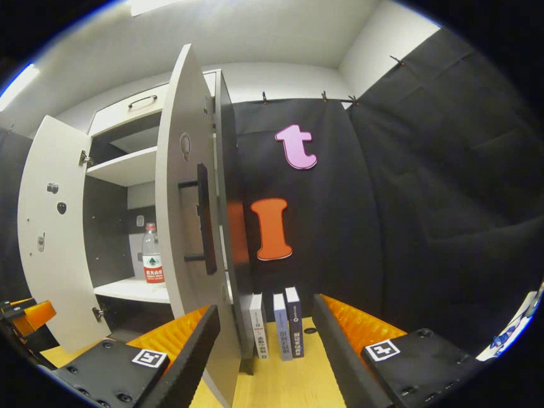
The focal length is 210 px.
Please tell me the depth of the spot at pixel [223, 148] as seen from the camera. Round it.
19 inches.
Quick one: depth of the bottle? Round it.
Depth: 19 inches.
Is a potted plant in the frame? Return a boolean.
False
